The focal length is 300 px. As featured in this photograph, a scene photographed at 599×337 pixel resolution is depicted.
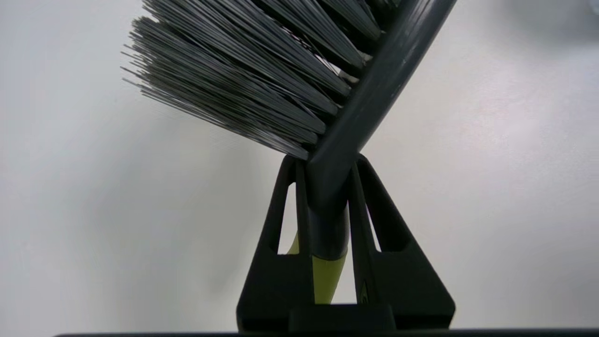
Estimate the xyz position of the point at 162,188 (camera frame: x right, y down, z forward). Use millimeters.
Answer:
(-130, 15, 276)

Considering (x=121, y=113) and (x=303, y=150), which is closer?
(x=303, y=150)

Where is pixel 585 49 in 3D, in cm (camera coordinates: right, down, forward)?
(19.7, -8.6, 21.0)

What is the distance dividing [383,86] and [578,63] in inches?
8.14

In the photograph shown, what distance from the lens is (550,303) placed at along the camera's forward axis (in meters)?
0.239

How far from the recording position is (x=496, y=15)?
0.216 metres

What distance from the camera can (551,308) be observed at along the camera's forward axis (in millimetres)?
239

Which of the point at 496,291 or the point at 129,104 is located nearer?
the point at 496,291

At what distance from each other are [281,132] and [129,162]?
8.86 inches

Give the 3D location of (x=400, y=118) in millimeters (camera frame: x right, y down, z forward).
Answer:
(76, -42, 236)

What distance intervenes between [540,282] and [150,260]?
340 mm

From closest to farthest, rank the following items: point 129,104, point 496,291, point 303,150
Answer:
1. point 303,150
2. point 496,291
3. point 129,104

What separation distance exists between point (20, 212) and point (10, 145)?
0.068 meters

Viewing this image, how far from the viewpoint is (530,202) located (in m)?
0.231

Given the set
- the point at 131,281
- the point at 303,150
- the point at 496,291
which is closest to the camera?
the point at 303,150

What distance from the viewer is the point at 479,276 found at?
0.803ft

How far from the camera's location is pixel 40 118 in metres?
0.285

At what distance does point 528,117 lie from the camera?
0.730 ft

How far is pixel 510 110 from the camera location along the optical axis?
0.224 m

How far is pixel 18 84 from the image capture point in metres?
0.282

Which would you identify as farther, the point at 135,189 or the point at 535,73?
the point at 135,189

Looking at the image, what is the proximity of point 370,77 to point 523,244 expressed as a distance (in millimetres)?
221

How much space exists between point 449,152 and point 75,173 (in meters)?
0.338
